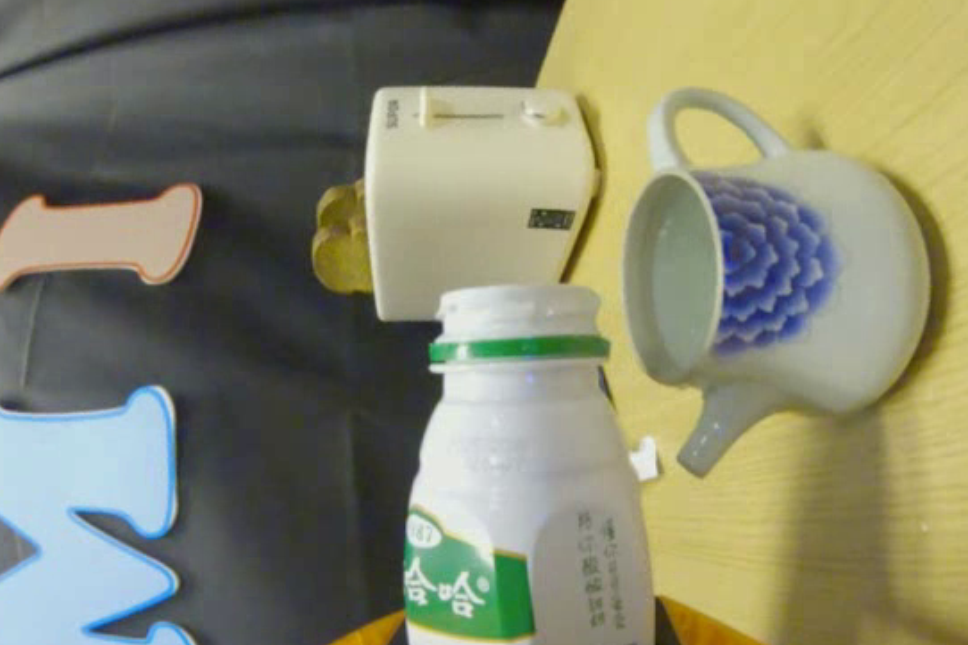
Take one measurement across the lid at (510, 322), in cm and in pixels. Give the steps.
Physical span ≈ 3.1 cm
Edge pixels: (442, 325), (596, 320)
Apparent span = sqrt((596 - 442)^2 + (325 - 320)^2) = 154 px
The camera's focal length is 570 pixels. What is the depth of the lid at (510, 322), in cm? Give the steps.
Depth = focal length * physical span / apparent span = 570 * 3.1 / 154 = 11.5 cm
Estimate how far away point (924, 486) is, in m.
0.130
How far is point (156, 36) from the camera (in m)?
0.557
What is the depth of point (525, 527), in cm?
9.9
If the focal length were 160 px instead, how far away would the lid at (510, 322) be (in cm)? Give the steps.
Depth = focal length * physical span / apparent span = 160 * 3.1 / 154 = 3.2 cm
